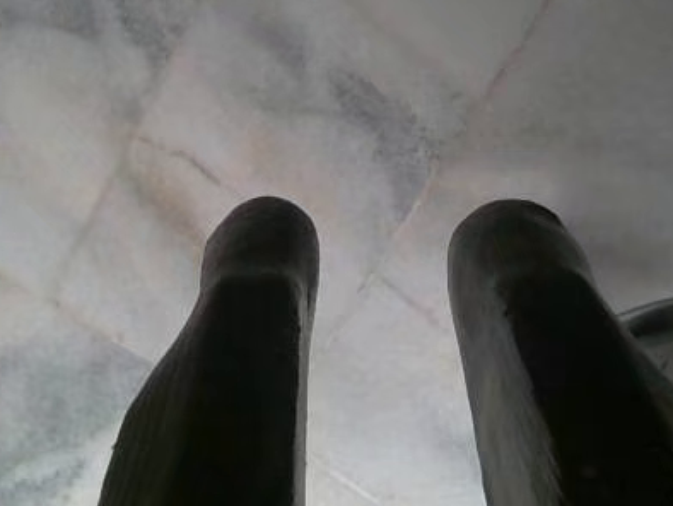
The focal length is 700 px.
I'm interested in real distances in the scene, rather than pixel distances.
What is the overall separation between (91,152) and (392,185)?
307 mm

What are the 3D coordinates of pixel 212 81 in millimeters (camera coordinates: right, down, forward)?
(-121, -168, 671)

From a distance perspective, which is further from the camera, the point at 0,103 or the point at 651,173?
the point at 0,103

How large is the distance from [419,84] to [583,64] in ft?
0.482

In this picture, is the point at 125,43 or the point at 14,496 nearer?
the point at 125,43

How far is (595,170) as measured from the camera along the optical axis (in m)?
0.624

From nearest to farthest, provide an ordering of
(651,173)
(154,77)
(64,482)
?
(651,173), (154,77), (64,482)

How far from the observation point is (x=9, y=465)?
2.490ft

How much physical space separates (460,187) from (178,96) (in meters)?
0.288

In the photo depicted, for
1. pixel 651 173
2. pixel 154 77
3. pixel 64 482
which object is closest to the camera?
pixel 651 173

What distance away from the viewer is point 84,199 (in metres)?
0.708

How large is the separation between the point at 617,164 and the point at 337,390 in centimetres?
33.5

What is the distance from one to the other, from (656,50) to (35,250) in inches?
24.93

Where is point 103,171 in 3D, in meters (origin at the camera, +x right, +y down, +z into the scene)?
(-0.236, -0.082, 0.701)

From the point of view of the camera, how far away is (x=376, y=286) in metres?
0.668

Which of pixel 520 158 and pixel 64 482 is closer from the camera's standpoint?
pixel 520 158

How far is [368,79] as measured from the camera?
0.646 m

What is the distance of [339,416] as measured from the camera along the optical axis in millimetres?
690

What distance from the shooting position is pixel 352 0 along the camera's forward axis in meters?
0.639

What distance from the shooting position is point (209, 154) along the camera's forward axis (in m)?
0.680

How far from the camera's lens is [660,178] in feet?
2.023

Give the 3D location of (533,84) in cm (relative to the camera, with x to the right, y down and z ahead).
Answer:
(17.8, -15.2, 62.3)

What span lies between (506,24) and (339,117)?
0.174m
